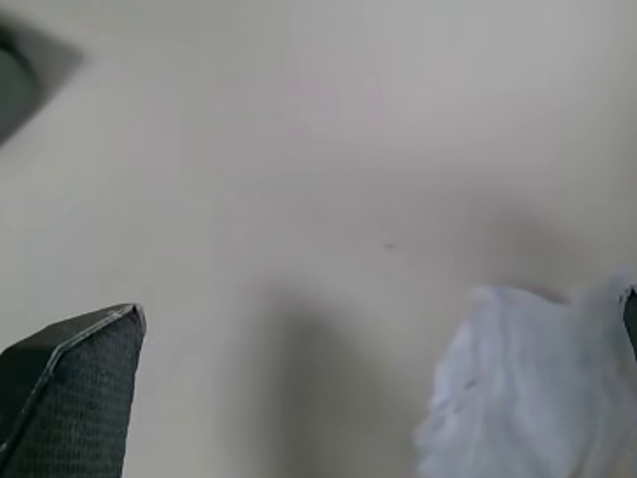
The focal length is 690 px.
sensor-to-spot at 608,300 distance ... 13 centimetres.
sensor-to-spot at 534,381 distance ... 13 centimetres.
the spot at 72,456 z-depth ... 7 centimetres.
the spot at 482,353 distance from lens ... 13 centimetres.
